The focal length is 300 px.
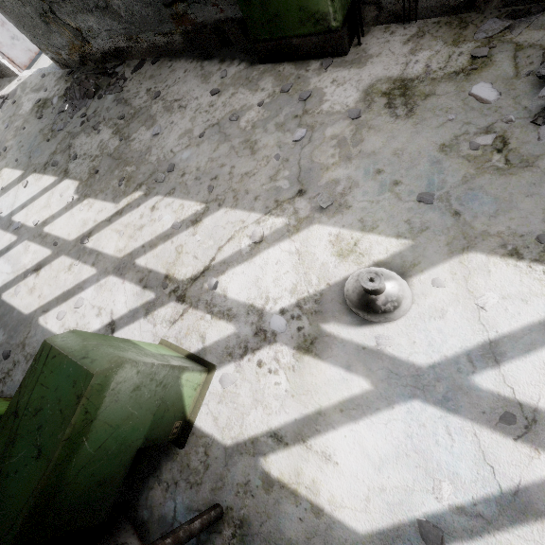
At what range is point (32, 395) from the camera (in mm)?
2279

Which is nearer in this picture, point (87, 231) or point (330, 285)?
point (330, 285)

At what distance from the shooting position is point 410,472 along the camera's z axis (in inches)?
91.5

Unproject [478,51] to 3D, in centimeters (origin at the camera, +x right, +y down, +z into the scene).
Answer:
(225, -241, 324)

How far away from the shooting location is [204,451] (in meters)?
2.99

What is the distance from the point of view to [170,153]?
4800 millimetres

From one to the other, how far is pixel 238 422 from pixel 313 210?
2.34 metres

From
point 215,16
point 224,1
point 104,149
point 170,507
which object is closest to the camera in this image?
point 170,507

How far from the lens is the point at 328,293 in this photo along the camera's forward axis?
9.94 feet

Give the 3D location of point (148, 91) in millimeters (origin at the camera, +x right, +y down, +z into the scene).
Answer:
(-2381, -3480, 5735)

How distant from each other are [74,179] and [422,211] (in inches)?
236

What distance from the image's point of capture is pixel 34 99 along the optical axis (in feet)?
25.6

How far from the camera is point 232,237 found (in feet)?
12.3

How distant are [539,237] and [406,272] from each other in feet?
3.44

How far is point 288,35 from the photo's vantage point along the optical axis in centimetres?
409

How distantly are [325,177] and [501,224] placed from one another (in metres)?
1.78

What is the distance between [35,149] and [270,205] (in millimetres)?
6457

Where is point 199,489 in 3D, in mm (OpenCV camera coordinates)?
(-686, 2034, 2892)

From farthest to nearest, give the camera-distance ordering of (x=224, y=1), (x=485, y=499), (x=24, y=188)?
(x=24, y=188)
(x=224, y=1)
(x=485, y=499)

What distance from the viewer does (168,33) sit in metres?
5.40

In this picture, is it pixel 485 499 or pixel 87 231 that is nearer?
pixel 485 499

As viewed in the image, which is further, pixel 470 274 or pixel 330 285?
pixel 330 285

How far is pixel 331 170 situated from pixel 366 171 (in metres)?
0.40
